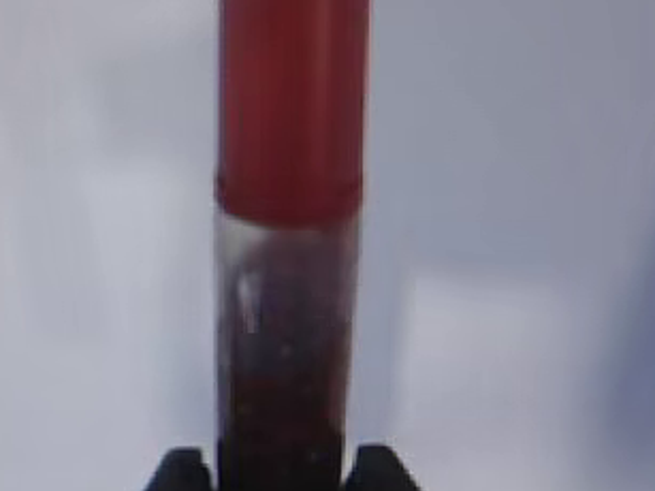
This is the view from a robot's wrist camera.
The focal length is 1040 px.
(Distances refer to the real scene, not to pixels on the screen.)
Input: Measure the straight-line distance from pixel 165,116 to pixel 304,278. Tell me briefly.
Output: Straight-line distance, pixel 165,116 to pixel 304,278: 13.6 cm.
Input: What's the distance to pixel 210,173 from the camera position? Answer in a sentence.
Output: From the viewpoint of this photo, pixel 210,173 is 22.6 cm away.
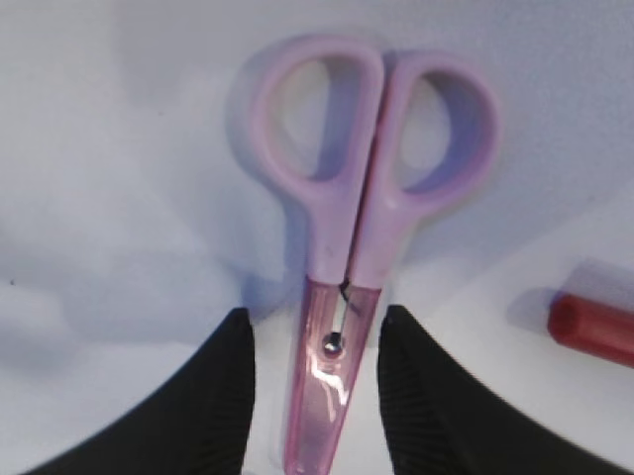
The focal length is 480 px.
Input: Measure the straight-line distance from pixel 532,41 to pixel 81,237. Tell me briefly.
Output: Straight-line distance, pixel 532,41 to pixel 81,237: 10.8 cm.
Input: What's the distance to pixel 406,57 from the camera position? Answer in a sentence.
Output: From the viewpoint of this photo, pixel 406,57 is 10.0 cm away.
